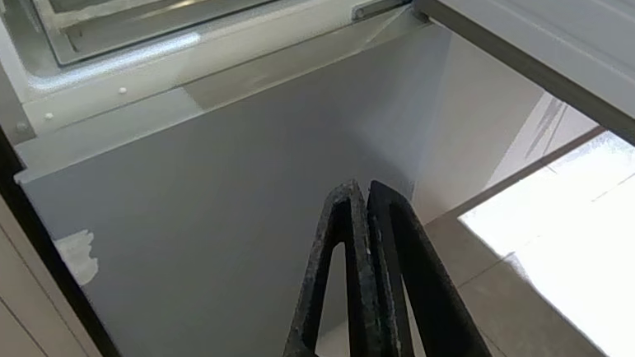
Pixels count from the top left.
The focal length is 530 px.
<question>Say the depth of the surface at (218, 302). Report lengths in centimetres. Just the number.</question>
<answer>88.1</answer>
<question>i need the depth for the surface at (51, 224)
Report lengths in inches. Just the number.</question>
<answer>22.8</answer>
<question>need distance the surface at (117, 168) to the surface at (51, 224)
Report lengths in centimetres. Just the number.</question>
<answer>9.6</answer>
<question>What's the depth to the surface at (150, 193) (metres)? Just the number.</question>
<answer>0.636</answer>
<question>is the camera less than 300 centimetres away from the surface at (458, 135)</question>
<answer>yes</answer>
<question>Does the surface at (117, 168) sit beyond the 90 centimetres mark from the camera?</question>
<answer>no</answer>
